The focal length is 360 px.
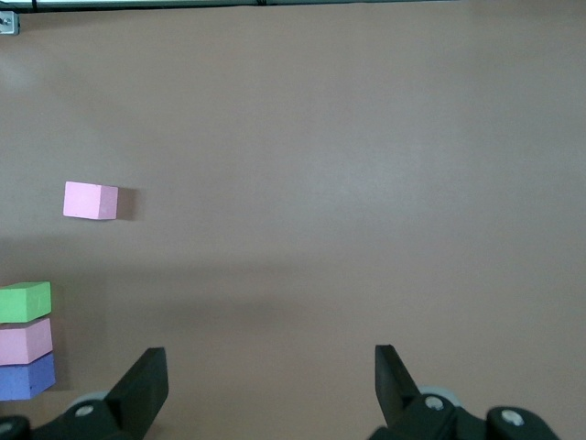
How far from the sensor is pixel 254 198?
2.146 feet

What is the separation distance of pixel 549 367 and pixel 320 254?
0.463m

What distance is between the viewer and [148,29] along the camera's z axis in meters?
0.655

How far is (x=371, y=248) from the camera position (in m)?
0.647

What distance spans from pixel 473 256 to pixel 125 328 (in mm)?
662

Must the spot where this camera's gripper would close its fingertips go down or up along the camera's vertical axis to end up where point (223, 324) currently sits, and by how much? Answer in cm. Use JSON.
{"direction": "down", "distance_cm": 13.2}

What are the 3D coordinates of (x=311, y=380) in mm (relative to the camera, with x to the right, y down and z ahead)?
(31, 297, 657)

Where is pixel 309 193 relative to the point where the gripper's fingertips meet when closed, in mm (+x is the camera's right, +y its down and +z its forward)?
(38, -110, 486)

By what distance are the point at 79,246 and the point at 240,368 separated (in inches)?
15.10

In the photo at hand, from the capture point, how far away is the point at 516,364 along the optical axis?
641 mm

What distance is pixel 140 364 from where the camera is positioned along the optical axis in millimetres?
130

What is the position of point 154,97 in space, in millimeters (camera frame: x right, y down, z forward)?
(-263, -231, 658)

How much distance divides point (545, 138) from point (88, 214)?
81.5 cm

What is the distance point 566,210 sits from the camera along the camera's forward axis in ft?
2.068

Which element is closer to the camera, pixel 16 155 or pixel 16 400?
pixel 16 400

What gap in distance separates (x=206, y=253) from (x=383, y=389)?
1.833ft

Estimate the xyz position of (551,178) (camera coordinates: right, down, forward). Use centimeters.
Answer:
(46.1, -7.8, 63.0)

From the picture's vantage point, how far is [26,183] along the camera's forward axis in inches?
26.41

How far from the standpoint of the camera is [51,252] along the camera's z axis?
2.204ft

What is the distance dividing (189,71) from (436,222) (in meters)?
0.532

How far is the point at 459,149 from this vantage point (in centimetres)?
63.6

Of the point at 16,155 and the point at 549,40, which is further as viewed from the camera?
the point at 16,155

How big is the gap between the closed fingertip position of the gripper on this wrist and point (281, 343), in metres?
0.522

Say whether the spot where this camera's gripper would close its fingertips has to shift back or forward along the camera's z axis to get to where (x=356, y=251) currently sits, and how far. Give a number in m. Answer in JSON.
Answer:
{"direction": "forward", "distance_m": 0.485}
